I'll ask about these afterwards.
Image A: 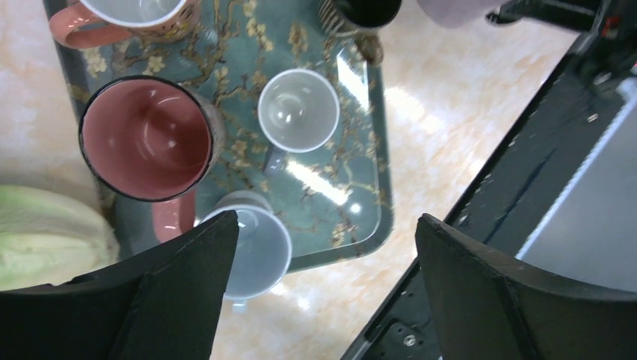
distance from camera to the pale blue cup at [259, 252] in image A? Somewhere near 12.4 in.
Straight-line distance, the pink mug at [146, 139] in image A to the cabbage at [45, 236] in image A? Approximately 4.6 in.
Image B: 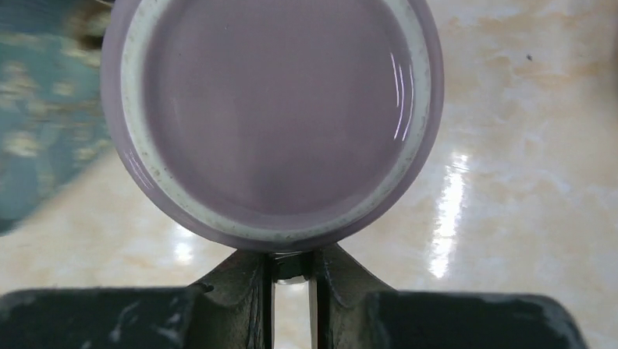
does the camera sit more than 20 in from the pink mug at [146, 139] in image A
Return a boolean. false
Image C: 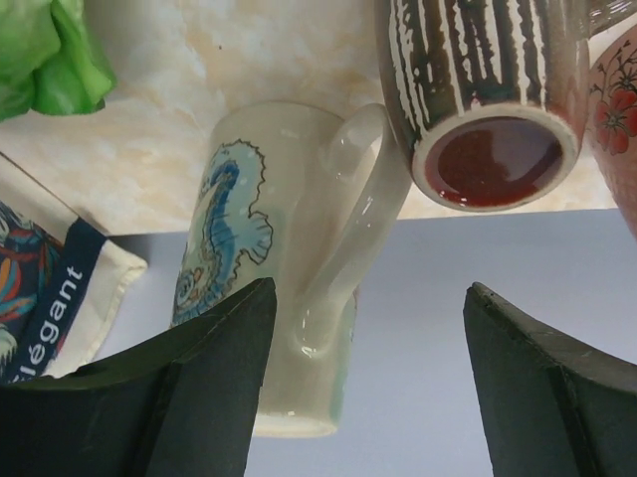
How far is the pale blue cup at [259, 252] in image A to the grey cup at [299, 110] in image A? It's about 5.7 in.
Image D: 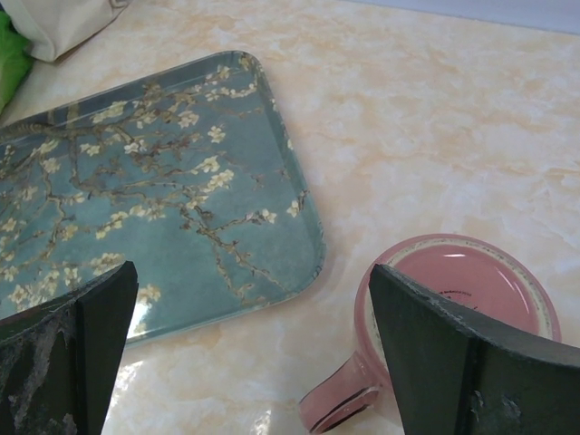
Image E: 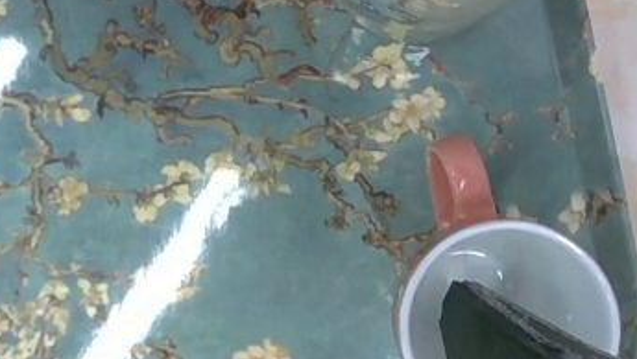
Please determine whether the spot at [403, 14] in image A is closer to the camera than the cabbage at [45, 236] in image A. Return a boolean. false
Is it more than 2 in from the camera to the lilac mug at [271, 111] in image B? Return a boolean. true
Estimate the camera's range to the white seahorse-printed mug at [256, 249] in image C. About 6.8 in.
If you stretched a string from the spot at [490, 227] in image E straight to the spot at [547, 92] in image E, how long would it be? Best guess: 4.3 in.
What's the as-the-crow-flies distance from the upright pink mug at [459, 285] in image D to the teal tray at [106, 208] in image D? 12.6 in
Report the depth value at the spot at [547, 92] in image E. Roughly 13.7 in from the viewpoint.
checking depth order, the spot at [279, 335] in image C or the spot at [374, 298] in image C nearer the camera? The spot at [279, 335] in image C, it seems.
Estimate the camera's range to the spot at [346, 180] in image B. Its depth is about 3.6 in.
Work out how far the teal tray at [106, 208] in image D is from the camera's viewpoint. Approximately 14.6 in.
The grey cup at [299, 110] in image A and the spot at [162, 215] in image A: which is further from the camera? The grey cup at [299, 110] in image A, by depth.
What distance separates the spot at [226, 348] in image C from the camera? It's about 4.1 in away.
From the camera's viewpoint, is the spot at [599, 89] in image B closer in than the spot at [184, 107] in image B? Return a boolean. false
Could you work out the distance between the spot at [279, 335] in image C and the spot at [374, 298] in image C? Approximately 6.6 in.
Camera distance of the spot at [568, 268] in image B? Roughly 8.1 in.
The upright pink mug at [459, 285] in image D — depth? The depth is 7.1 in.
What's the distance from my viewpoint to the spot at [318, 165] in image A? Looks like 14.7 in.
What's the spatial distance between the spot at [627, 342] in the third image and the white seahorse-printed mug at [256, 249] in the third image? ~10.0 in
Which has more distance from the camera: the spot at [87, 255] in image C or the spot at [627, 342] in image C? The spot at [87, 255] in image C lies farther out.
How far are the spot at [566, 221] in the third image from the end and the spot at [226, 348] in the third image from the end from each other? About 9.8 in apart.
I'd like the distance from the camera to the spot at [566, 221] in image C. Somewhere near 10.5 in.
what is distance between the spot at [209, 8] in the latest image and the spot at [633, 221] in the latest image Just about 8.0 in.
